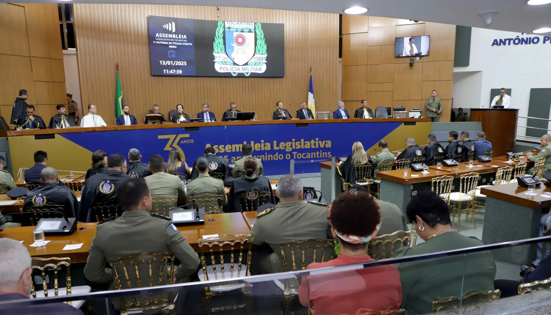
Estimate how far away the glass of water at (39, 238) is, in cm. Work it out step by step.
Edge pixels: (38, 228), (39, 246)
Real size ≈ 13.3 cm
Apparent size = √((39 - 38)² + (246 - 228)²) = 18 px
Focal length ≈ 350 px
Depth = focal length × real size / apparent size = 350 × 13.3 / 18 = 258.6 cm
